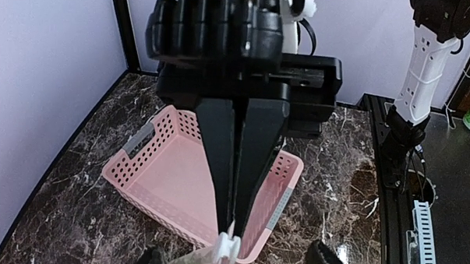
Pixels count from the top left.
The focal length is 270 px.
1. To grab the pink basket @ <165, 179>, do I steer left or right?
left
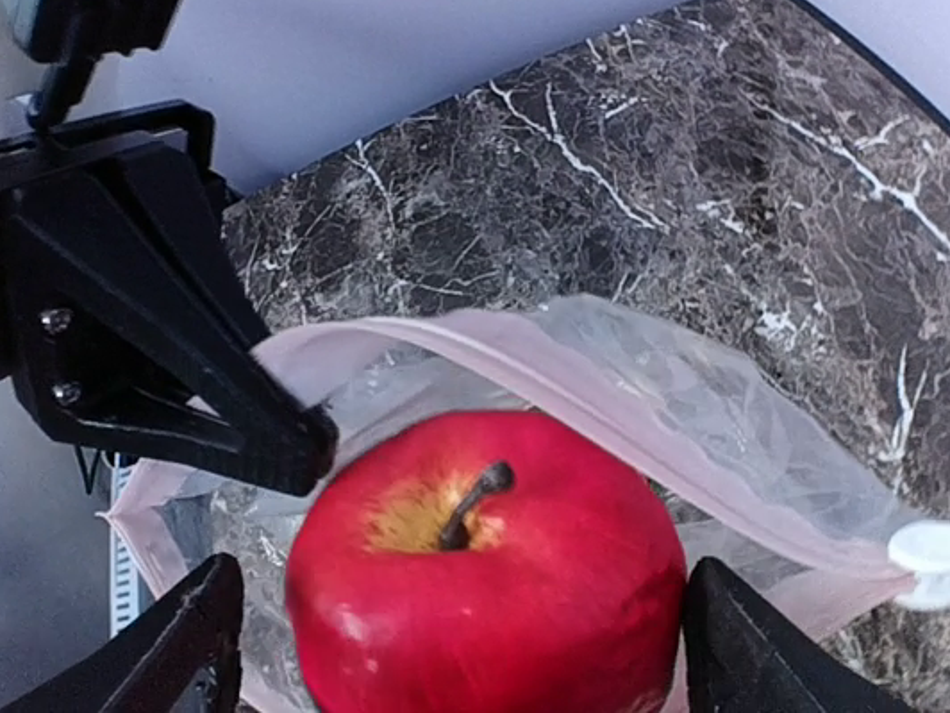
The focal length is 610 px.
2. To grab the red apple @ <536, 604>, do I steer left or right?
right
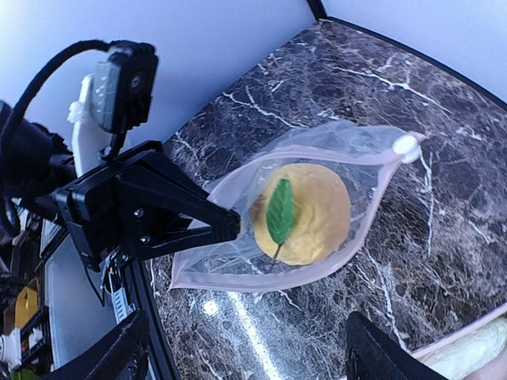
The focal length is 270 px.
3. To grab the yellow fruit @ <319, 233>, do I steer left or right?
right
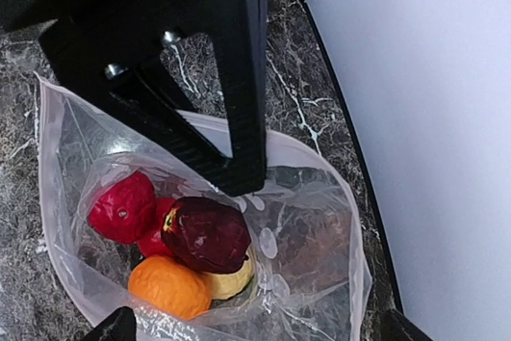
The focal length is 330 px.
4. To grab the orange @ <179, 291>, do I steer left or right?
left
